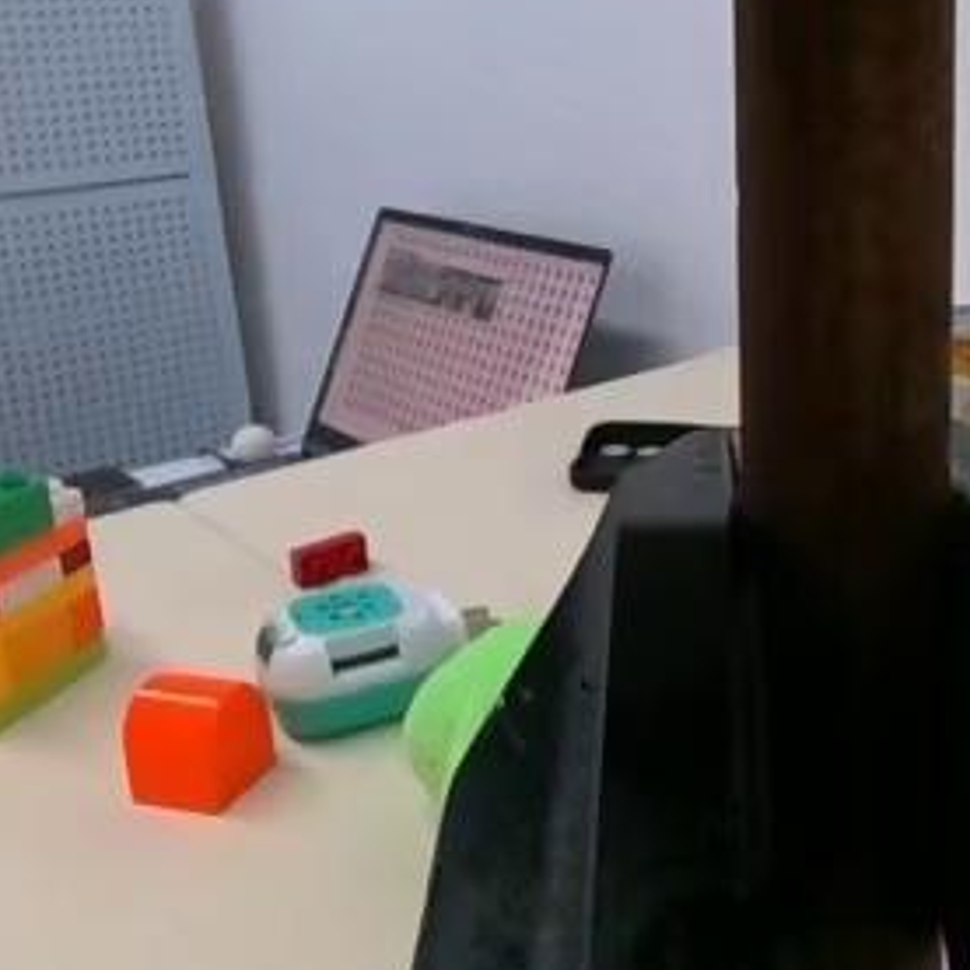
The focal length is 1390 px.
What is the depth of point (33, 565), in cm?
50.5
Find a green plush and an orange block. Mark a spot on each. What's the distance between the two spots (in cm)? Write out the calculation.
Green plush: pixel (432, 730), depth: about 38.9 cm
Orange block: pixel (197, 730), depth: about 42.4 cm
Difference across the image: about 7.9 cm
Depth difference = 42.4 - 38.9 = 3.5 cm
Distance = sqrt(difference across the image^2 + depth difference^2) = sqrt(7.9^2 + 3.5^2) = 8.6 cm
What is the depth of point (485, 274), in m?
1.15
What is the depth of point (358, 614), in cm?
48.1
